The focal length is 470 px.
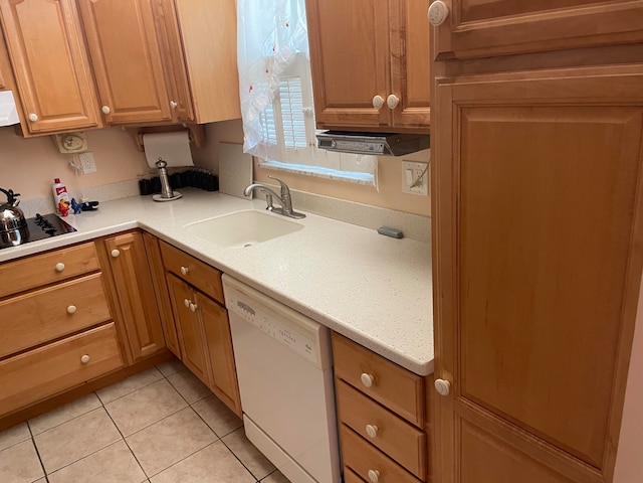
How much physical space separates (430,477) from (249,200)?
174cm

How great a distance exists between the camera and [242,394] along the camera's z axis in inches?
76.5

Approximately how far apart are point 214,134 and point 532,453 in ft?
8.01

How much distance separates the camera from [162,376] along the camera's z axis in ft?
8.76

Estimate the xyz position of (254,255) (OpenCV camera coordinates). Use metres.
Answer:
(-0.26, 0.05, 1.82)

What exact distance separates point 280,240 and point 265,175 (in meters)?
0.65

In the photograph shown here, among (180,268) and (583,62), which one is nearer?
(583,62)

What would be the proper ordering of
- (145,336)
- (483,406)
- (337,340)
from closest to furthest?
1. (483,406)
2. (337,340)
3. (145,336)

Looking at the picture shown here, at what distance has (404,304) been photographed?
4.38ft

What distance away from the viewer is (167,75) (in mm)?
2375

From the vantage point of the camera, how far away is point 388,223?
189 cm

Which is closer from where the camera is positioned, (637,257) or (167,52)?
(637,257)

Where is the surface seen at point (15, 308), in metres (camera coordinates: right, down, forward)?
(-1.38, 0.30, 2.15)

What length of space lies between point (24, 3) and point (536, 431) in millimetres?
2560

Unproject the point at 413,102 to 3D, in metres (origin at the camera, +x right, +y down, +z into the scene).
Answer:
(0.24, -0.37, 1.26)

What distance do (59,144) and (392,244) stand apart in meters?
1.96

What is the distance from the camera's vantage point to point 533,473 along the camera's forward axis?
0.90 meters

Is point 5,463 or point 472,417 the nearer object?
point 472,417

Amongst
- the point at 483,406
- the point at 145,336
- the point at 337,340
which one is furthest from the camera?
the point at 145,336

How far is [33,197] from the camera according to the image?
8.52 ft

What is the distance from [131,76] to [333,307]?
1.77 meters

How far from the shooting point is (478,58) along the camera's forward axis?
77cm

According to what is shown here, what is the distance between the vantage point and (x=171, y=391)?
99.4 inches
